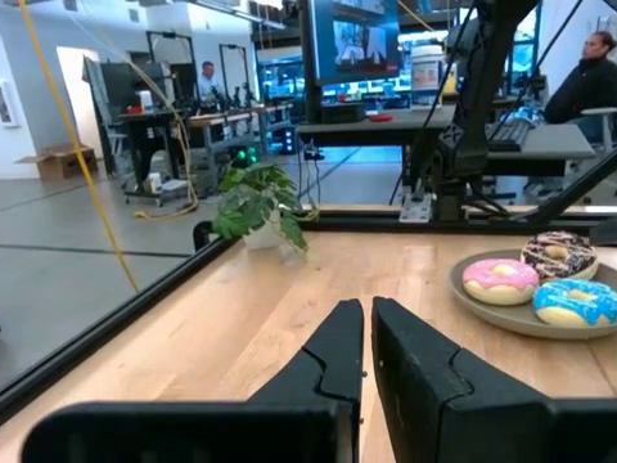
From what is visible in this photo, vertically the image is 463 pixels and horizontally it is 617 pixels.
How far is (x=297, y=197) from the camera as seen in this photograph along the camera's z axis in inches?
27.35

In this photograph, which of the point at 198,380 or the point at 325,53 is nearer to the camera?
the point at 198,380

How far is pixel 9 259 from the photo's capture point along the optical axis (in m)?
3.19

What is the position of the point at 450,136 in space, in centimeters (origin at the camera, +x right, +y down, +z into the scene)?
(22.6, -15.0, 65.3)

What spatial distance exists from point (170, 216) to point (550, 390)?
151.57 inches

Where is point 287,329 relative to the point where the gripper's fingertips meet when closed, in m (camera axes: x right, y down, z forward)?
(-0.037, 0.089, 0.354)

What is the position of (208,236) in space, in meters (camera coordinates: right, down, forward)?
(-0.178, 0.008, 0.753)

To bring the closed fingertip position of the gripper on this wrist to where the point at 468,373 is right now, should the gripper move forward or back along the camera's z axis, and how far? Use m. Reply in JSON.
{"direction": "back", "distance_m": 0.045}

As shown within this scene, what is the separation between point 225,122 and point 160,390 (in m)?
4.55

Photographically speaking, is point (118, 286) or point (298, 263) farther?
point (118, 286)

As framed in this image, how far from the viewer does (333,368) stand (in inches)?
2.64

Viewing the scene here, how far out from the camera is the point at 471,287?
0.47m

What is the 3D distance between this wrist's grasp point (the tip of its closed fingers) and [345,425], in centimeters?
6.9

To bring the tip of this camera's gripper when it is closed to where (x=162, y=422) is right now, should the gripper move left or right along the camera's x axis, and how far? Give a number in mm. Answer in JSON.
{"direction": "left", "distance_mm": 27}

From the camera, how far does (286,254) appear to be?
2.198 ft

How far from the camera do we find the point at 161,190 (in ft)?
13.69

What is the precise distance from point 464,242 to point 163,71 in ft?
14.00

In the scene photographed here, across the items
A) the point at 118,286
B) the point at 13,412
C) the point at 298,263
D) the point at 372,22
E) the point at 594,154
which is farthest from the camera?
the point at 118,286

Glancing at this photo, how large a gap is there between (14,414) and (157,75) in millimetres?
4378

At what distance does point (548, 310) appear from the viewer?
40.5 centimetres

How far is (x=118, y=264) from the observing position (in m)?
2.91

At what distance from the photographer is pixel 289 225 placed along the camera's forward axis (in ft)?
2.10

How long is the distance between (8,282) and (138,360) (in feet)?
9.70

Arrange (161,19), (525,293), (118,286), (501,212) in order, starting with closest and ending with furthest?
(525,293), (501,212), (118,286), (161,19)

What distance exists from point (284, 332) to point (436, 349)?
0.40m

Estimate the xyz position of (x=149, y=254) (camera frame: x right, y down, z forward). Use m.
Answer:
(-1.148, 0.164, 3.050)

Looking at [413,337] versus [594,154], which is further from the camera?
[594,154]
